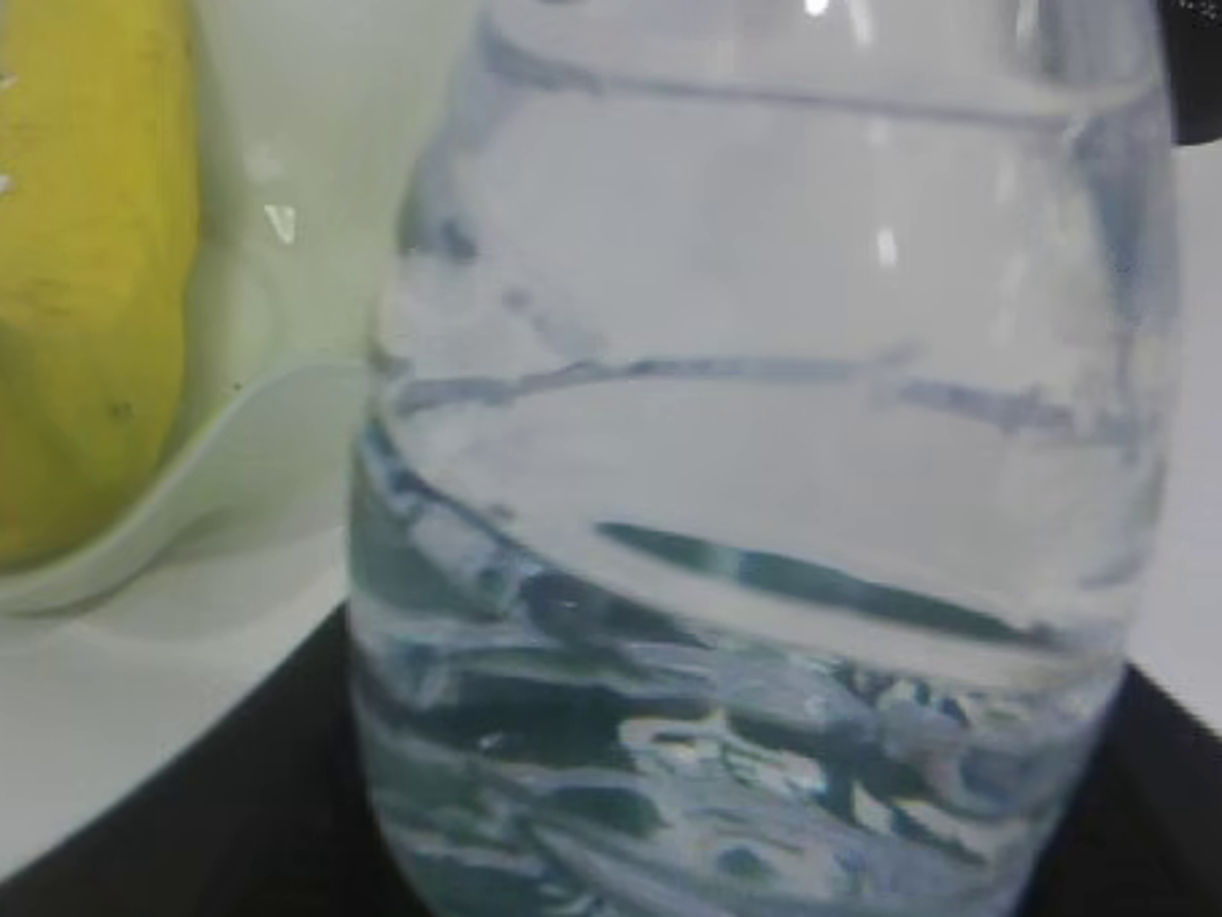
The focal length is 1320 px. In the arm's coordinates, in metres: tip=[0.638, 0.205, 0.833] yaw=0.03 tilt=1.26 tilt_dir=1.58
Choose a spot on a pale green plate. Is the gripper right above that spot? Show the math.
Pale green plate: pixel (335, 12)
Where the gripper would land: below the picture
Offset right in the picture ≈ -0.079 m
Offset up in the picture ≈ 0.205 m
Picture right, in the arm's axes = (cos(yaw), sin(yaw)) = (cos(0.03), sin(0.03)) = (1.000, 0.030)
Picture up, in the arm's axes = (-sin(yaw), cos(yaw)) = (-0.030, 1.000)
Move = offset right × picture right + offset up × picture up = -0.079 × (1.000, 0.030) + 0.205 × (-0.030, 1.000) = (-0.085, 0.203) m
Goal = tip + move = (0.638, 0.205) + (-0.085, 0.203) = (0.553, 0.408) m
Length of the move = √((-0.085)² + 0.203²) = 0.220 m
Lined up (within 0.02 m)? 0.220 ≥ 0.02, so no
